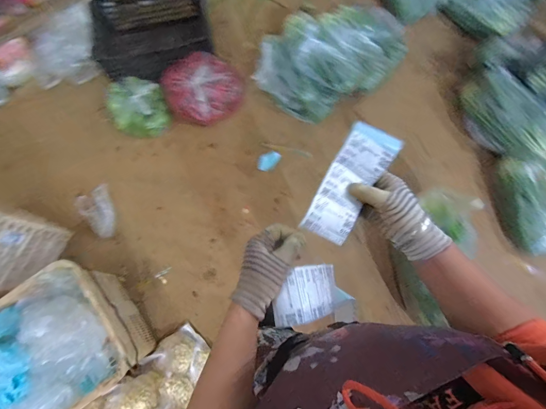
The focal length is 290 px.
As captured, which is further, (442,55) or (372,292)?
(442,55)

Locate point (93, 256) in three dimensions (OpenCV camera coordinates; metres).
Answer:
(-0.825, 0.238, 1.319)

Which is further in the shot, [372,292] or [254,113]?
[254,113]

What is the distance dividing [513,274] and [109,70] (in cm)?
220.9

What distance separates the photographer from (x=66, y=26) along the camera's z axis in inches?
56.39

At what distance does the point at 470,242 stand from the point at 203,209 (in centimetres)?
113.5

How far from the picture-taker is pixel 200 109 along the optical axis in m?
1.43

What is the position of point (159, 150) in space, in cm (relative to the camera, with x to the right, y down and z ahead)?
(-57.8, -27.3, 146.6)

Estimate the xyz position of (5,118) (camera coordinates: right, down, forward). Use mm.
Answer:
(-1301, -417, 1409)

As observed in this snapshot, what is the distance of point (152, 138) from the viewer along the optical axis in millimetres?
1459

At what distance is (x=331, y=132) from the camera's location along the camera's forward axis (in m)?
1.49

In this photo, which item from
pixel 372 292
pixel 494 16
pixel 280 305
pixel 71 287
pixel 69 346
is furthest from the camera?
pixel 494 16

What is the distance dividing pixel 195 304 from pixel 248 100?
1058mm

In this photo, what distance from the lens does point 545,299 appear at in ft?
4.22

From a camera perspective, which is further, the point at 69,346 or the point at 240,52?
the point at 240,52

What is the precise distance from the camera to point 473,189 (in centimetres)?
138.3

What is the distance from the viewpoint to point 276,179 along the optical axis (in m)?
1.42

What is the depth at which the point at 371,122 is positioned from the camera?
1.47m

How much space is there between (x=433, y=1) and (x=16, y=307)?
223.4 cm

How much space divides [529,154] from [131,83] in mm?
1855

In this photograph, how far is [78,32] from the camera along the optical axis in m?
1.44

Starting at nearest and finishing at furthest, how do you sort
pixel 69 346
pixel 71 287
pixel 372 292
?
pixel 69 346 < pixel 71 287 < pixel 372 292

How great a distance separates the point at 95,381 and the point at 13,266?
611 millimetres
